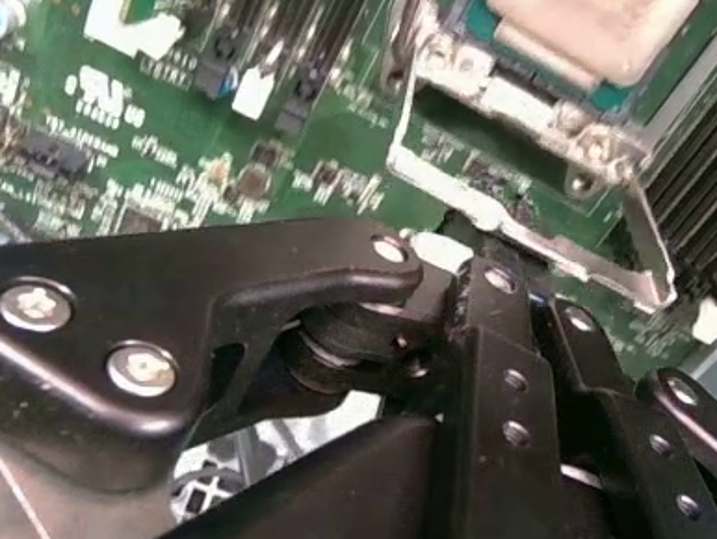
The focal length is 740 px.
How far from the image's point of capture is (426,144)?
193mm

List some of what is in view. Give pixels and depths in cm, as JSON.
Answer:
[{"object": "silver cpu cover", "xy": [482, 73], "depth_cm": 17.6}, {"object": "silver locking lever", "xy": [593, 261], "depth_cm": 19.7}]

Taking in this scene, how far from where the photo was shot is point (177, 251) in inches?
3.63

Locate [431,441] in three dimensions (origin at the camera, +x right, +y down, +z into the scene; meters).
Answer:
(0.008, 0.020, 0.084)

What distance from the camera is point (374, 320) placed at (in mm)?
111

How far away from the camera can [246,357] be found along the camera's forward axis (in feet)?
0.318

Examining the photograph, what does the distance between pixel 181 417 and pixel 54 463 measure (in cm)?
1.2

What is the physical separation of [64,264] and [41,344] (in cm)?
1.3

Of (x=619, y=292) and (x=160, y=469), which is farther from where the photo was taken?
(x=619, y=292)

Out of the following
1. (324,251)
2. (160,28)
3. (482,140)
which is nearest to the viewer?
(324,251)

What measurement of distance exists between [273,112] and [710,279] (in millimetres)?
126

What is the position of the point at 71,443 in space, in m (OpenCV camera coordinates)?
(-0.025, 0.015, 0.068)

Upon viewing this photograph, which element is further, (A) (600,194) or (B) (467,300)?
(A) (600,194)

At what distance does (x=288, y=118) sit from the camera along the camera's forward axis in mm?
174

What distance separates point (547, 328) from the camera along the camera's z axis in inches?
4.83

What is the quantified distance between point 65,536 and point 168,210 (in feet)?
0.512

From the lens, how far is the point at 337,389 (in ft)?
0.363

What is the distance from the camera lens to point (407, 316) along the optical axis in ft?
0.370
